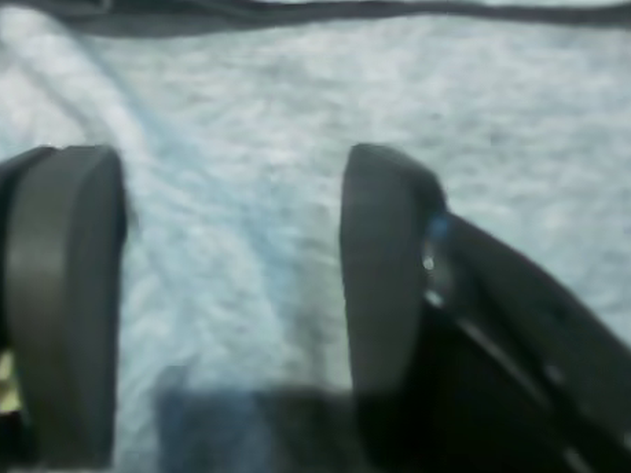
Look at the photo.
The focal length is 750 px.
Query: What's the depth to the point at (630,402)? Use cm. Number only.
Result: 6.5
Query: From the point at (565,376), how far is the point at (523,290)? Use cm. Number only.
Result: 1.4
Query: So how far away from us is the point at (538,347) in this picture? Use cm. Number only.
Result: 7.1
